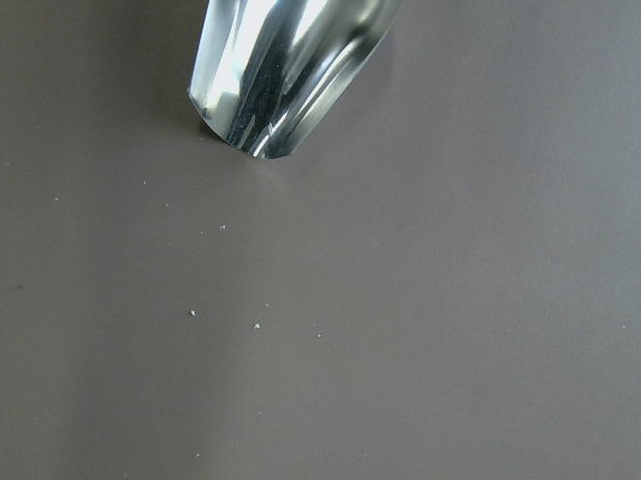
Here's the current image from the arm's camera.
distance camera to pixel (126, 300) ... 31.5 cm
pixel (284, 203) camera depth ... 31.0 cm
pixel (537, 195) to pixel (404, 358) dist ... 12.6 cm
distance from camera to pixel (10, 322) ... 31.7 cm
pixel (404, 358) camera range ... 31.2 cm
